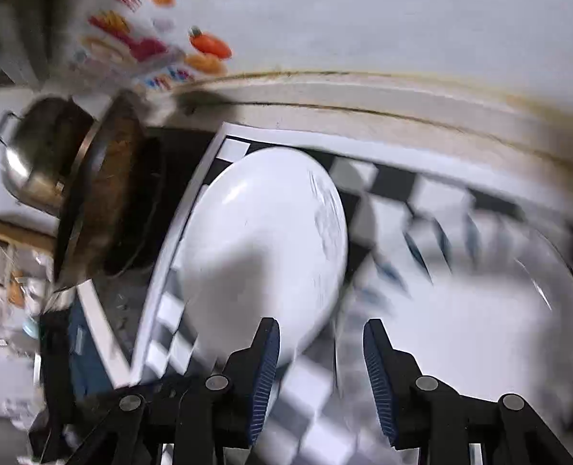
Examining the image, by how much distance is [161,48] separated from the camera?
13.25 inches

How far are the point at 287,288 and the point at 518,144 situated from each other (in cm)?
24.4

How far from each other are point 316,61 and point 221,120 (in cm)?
20.7

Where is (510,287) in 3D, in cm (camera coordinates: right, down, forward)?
(15.8, 3.8, 16.3)

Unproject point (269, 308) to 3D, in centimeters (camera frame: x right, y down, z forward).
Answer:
(-1.7, 7.3, 27.9)

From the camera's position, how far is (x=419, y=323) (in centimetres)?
19.7

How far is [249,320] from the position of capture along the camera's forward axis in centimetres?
28.6

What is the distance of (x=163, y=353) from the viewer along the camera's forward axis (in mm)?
364

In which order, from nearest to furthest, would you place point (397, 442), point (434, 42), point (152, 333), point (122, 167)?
point (397, 442), point (434, 42), point (122, 167), point (152, 333)

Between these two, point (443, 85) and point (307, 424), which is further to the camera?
point (307, 424)

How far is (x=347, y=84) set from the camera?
9.87 inches

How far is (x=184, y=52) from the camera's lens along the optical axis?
334 mm

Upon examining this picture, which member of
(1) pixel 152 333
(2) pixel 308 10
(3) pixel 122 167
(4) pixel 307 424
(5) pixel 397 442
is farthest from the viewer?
(1) pixel 152 333

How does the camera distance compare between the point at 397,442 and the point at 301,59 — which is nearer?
the point at 397,442

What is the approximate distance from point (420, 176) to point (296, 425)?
248 millimetres

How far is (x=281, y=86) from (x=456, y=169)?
213mm

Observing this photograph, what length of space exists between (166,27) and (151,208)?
236 millimetres

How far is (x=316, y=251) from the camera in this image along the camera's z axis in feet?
0.870

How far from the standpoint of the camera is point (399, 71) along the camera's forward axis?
210 mm

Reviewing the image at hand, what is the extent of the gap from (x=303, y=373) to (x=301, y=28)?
0.995 feet

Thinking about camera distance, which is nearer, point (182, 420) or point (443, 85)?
point (182, 420)

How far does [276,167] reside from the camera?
303 mm

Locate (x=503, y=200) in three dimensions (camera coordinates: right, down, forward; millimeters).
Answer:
(163, -27, 180)
